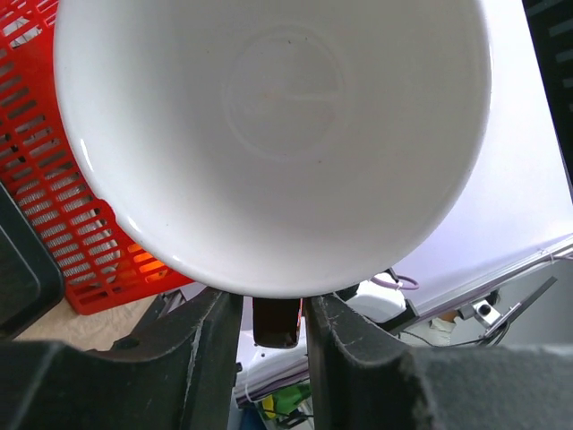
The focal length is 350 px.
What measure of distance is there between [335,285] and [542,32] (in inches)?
100.99

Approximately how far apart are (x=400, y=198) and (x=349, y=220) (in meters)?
0.02

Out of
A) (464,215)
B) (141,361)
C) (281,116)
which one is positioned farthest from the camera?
(464,215)

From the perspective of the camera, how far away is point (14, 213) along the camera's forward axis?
1.372ft

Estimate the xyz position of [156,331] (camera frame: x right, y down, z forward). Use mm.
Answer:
(-32, 27, 81)

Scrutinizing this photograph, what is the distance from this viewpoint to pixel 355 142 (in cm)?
12.4

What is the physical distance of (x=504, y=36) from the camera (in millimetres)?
704

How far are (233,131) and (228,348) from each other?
0.249 ft

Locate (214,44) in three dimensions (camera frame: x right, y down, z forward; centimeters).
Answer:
(-2.7, -6.1, 12.1)

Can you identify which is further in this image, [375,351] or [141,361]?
[375,351]

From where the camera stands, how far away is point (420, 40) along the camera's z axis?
10.7 centimetres

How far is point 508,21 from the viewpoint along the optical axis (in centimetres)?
69.8

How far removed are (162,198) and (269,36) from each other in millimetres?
68

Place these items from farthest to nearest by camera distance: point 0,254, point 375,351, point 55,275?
1. point 55,275
2. point 0,254
3. point 375,351

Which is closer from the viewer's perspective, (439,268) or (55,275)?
(55,275)

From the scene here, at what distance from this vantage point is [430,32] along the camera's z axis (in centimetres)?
10.4

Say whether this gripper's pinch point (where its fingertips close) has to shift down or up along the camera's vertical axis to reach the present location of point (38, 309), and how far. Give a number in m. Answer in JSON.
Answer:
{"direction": "down", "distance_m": 0.082}

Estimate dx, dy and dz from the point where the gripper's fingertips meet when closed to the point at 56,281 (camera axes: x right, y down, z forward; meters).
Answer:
(-0.289, 0.056, 0.288)

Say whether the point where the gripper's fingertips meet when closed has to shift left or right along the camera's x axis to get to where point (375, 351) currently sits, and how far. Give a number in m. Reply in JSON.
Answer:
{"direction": "right", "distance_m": 0.024}

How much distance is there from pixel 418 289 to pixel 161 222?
2.660 ft

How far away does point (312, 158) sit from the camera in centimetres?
12.9

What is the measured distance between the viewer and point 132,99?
11.1cm

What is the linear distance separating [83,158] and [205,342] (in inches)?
2.42

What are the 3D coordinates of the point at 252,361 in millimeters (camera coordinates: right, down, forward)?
(-96, 350, 848)

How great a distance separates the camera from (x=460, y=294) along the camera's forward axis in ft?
2.65

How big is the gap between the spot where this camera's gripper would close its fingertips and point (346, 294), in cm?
25.6

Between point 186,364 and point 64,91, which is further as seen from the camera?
point 64,91
